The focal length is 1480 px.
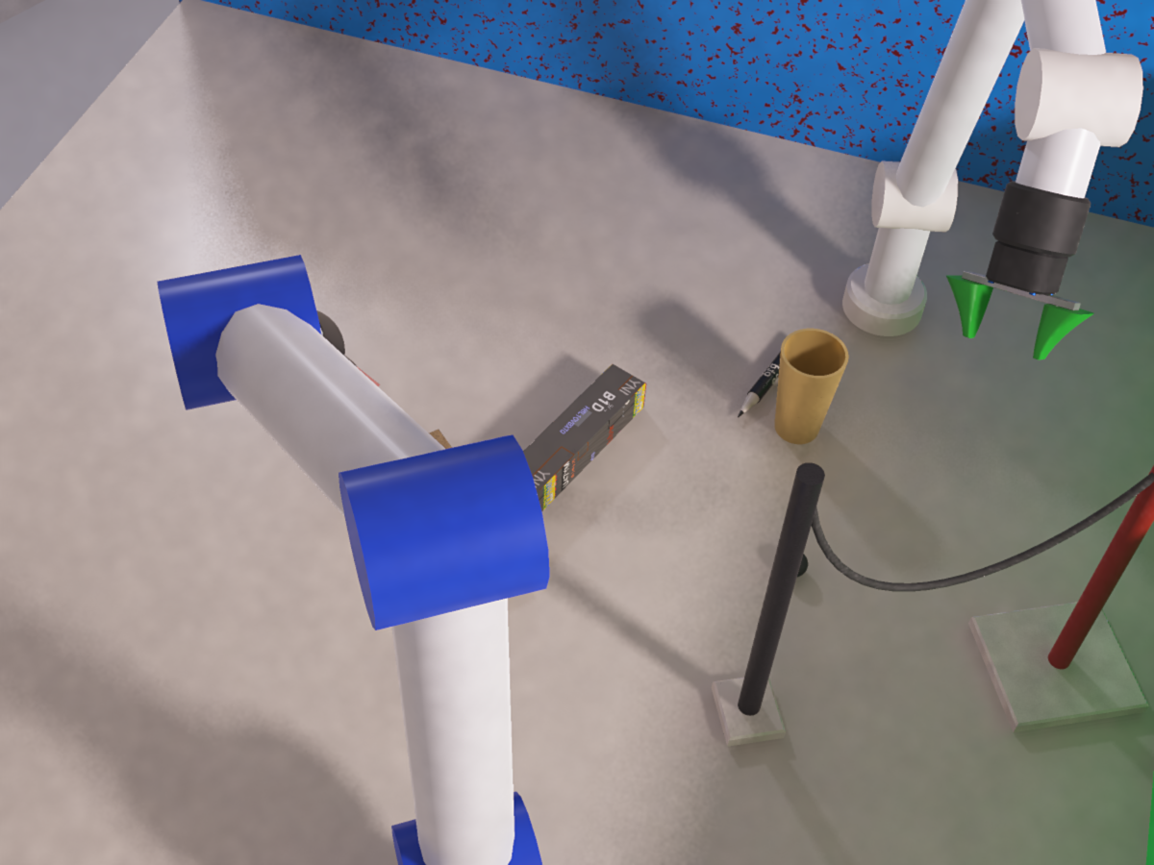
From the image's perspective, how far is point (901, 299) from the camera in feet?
5.253

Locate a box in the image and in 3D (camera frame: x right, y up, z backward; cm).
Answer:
(583, 431), at (0.6, 0.1, -146.9)

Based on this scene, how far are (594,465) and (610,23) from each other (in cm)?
60.4

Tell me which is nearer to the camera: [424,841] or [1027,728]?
[424,841]

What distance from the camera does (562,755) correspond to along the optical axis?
128.6 centimetres

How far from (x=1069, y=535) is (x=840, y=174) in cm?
73.5

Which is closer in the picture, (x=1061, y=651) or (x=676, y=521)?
(x=1061, y=651)

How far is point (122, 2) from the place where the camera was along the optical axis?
3425 mm

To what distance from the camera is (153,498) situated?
1.444 meters

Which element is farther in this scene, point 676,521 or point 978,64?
point 676,521

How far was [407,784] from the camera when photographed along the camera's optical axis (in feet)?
4.144

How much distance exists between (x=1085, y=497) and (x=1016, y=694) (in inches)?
10.41

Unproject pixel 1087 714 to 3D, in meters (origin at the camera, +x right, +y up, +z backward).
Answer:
(0.455, -0.252, -1.317)

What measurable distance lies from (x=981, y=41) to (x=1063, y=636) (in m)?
0.525

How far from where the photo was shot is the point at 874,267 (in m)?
1.584

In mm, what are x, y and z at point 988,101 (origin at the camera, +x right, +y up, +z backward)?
(473, 381, -1698)

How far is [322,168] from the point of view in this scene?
176.0 centimetres

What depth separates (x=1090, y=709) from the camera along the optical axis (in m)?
1.319
